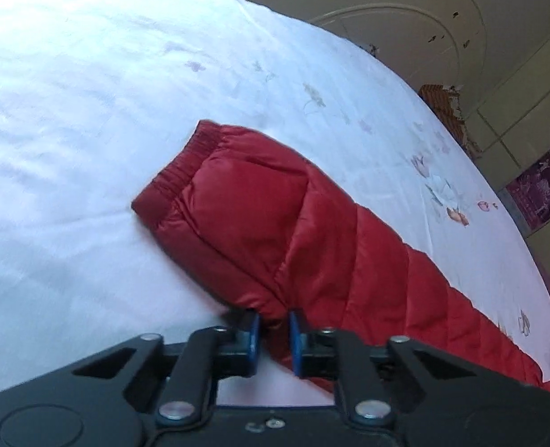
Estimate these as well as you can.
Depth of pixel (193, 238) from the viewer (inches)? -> 5.0 in
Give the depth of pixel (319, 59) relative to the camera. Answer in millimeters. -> 384 mm
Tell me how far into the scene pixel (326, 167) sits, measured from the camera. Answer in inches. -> 9.5 in
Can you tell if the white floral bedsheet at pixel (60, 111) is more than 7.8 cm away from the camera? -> Yes
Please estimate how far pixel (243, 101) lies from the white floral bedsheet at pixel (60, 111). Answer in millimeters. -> 131 mm
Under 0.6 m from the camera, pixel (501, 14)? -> No
